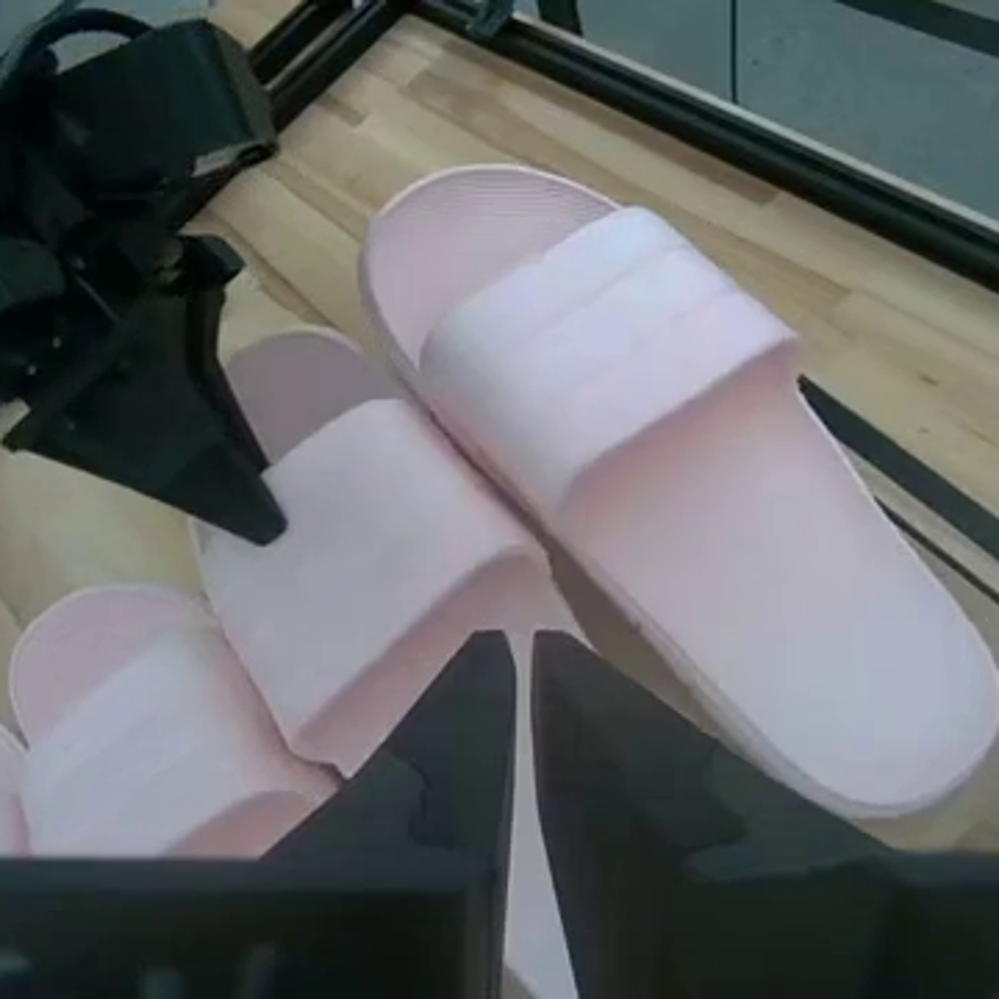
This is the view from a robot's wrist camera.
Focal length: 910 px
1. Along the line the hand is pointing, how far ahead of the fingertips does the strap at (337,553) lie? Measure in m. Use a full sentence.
Along the gripper's pointing direction, the strap at (337,553) lies ahead of the fingertips by 0.155 m.
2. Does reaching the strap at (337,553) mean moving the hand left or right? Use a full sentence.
Horizontally, the strap at (337,553) is offset from the gripper to the left.
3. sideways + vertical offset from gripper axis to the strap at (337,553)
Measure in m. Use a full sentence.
The sideways and vertical offset from the gripper's axis to the strap at (337,553) is 0.045 m to the left and 0.055 m down.
